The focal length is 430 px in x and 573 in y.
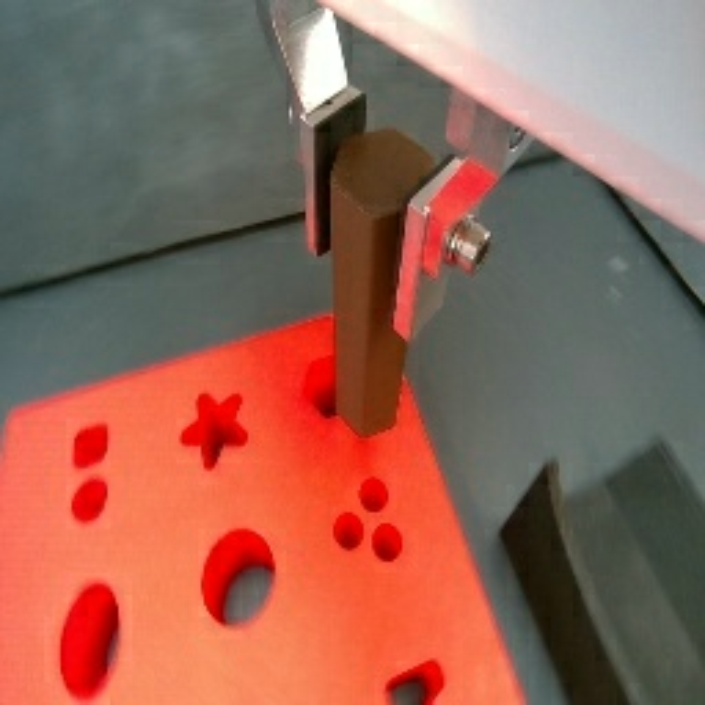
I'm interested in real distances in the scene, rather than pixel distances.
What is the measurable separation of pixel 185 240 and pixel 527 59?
1.162 feet

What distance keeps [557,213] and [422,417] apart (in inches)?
8.80

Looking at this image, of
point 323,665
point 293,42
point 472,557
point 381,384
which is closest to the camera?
point 293,42

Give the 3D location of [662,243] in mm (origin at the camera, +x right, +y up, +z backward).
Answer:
(280, 74, -376)

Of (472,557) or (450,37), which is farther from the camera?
(472,557)

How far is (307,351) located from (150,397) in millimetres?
96

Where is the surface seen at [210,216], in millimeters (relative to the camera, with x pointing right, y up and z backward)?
(-116, 91, -375)

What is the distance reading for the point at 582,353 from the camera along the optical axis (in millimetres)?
336

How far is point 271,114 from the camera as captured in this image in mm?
372

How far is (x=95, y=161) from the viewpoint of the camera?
13.64 inches

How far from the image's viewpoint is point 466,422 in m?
0.307

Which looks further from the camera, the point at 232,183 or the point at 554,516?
the point at 232,183

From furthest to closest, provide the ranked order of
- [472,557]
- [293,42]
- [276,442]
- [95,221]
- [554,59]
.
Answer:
1. [95,221]
2. [472,557]
3. [276,442]
4. [293,42]
5. [554,59]

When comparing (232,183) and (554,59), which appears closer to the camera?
(554,59)

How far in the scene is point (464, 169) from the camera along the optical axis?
0.108 m

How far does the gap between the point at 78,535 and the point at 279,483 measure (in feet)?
0.338

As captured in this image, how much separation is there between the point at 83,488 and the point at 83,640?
57 mm

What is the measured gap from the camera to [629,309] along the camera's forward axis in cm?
35.6

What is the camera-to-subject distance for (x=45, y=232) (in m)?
0.347

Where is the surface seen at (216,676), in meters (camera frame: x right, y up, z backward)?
(-0.057, -0.108, -0.191)

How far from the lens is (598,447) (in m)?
0.300

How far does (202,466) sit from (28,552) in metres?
0.088

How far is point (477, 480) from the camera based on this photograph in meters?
0.287
